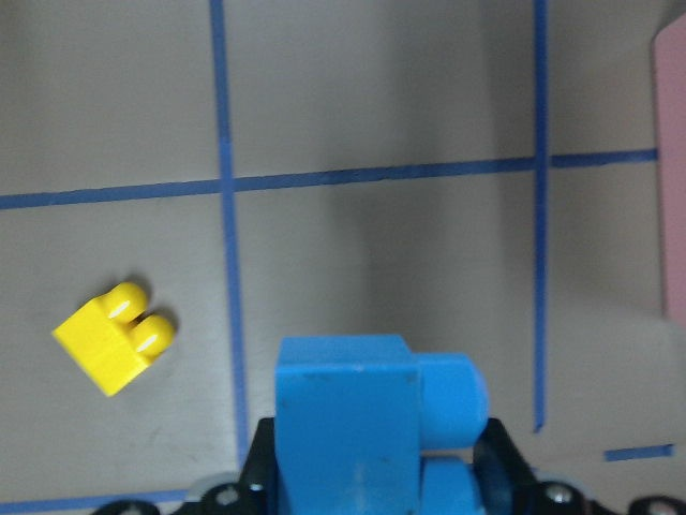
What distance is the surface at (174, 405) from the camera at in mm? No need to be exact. around 391mm
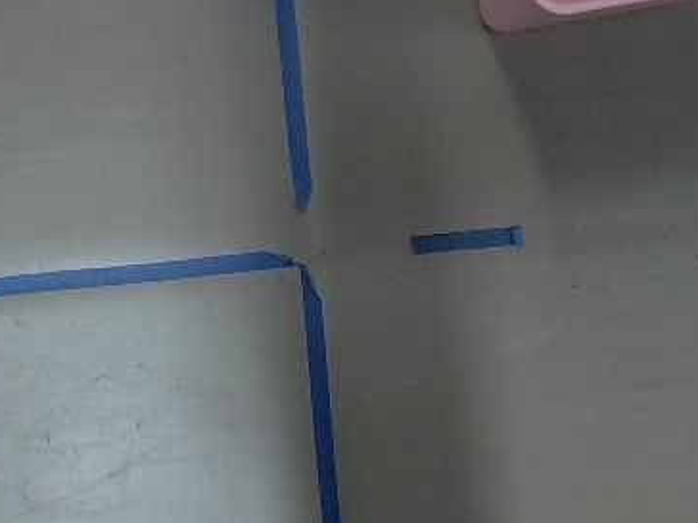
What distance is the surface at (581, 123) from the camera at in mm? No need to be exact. around 493mm
